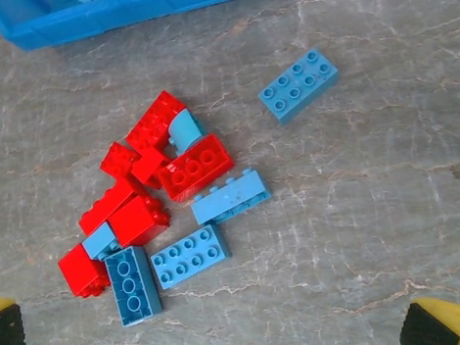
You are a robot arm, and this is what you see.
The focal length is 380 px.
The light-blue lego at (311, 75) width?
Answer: 1.4 in
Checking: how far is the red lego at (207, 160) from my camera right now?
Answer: 13.6 in
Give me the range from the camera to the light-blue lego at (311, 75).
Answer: 12.6 in
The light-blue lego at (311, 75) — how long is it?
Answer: 2.5 in
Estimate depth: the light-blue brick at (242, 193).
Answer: 12.3 in
